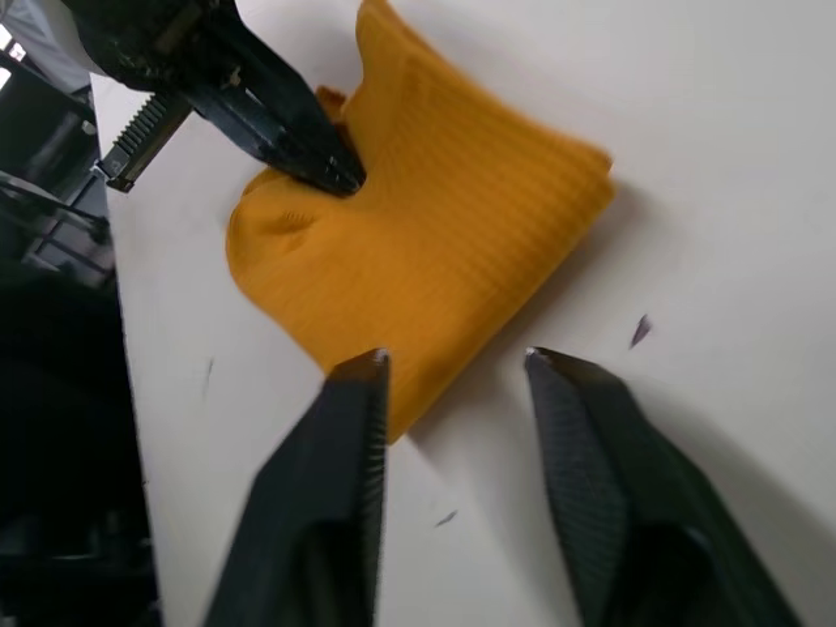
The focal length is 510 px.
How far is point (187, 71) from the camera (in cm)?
17.8
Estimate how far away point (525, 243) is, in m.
0.115
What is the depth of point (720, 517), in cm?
6.1
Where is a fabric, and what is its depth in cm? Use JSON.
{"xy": [477, 196], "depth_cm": 12.8}
